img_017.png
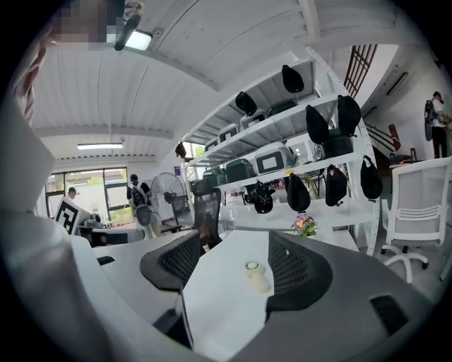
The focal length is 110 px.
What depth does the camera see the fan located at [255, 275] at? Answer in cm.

29.3 cm

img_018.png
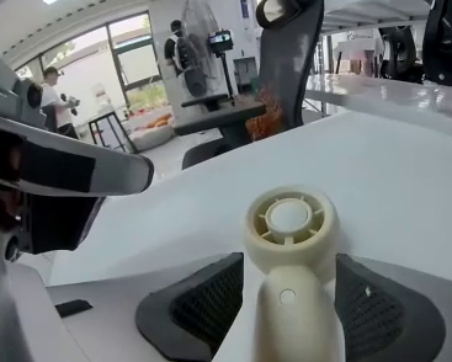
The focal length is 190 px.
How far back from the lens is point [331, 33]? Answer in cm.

96.8 cm

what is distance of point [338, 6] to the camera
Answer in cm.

40.3 cm

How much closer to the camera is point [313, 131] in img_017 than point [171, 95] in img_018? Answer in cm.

323.7 cm

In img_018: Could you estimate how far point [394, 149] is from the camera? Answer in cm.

20.8 cm

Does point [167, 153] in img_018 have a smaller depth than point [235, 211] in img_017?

no

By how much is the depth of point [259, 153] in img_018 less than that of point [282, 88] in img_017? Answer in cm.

51.6 cm

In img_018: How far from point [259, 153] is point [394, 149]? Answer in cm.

22.7 cm

